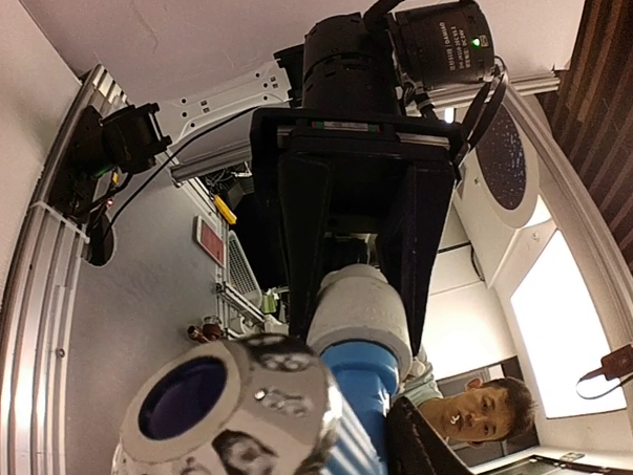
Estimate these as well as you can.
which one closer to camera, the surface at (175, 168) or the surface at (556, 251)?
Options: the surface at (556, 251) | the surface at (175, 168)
the surface at (175, 168)
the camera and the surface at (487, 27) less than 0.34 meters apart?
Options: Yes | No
Yes
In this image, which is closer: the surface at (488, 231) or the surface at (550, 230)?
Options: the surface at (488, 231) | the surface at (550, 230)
the surface at (550, 230)
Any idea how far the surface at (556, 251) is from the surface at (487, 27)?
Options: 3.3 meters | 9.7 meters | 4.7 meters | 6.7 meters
3.3 meters
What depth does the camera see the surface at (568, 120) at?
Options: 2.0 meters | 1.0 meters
2.0 meters
